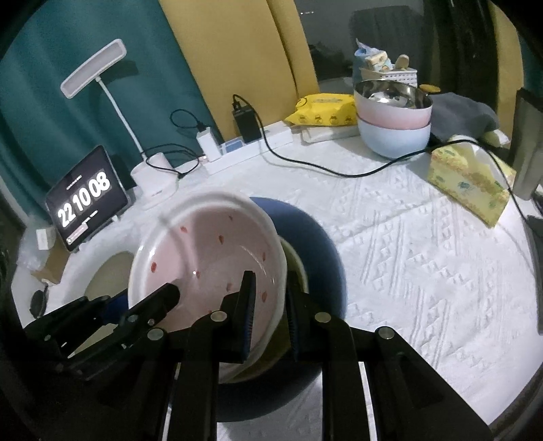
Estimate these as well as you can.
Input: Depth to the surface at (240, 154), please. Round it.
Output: 15 in
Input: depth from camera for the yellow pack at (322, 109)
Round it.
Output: 13 in
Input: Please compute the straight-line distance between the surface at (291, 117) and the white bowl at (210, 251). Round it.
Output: 12 in
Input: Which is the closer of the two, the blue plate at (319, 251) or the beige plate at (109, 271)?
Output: the blue plate
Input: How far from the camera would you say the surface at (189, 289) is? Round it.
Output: 6 in
